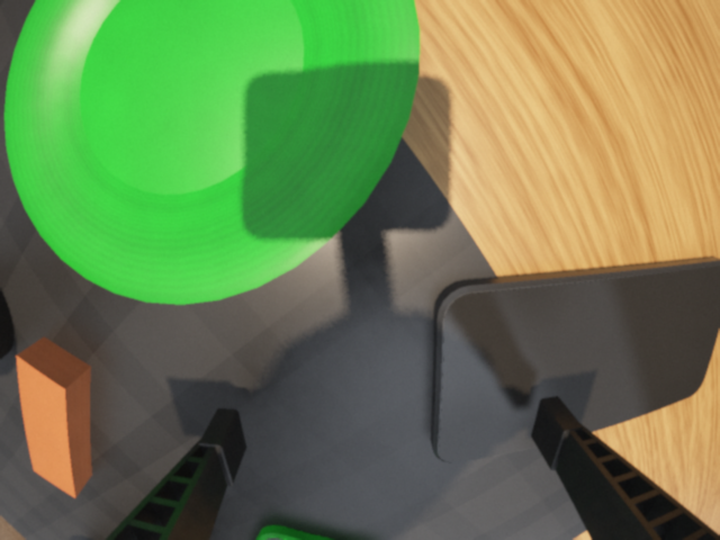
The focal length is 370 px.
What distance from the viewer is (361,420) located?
0.131 m

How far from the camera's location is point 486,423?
0.407 feet

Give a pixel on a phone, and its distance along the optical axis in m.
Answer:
[567, 350], 0.117 m

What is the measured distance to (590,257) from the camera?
11.8cm

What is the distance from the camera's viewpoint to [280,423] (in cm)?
13.1

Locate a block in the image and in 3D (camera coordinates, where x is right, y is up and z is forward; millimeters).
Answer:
(56,414), at (-125, -60, 108)

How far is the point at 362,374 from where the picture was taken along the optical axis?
12.6 cm

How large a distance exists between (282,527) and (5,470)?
218 mm

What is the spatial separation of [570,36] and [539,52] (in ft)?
0.055

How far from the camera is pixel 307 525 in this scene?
0.489ft

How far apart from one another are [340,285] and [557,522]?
19.3 cm

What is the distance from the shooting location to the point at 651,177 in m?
0.110

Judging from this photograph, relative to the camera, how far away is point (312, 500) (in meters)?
0.143

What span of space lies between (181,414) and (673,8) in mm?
273

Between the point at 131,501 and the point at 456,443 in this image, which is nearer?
the point at 456,443

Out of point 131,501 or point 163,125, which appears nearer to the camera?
point 163,125

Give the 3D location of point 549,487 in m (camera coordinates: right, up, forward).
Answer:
(0.097, -0.111, 0.149)

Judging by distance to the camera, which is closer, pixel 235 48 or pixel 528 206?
pixel 235 48

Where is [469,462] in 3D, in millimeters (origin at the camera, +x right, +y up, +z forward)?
(47, -83, 140)

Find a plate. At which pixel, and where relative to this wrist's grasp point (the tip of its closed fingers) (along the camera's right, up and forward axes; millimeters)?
[204,133], offset (-58, 95, -16)
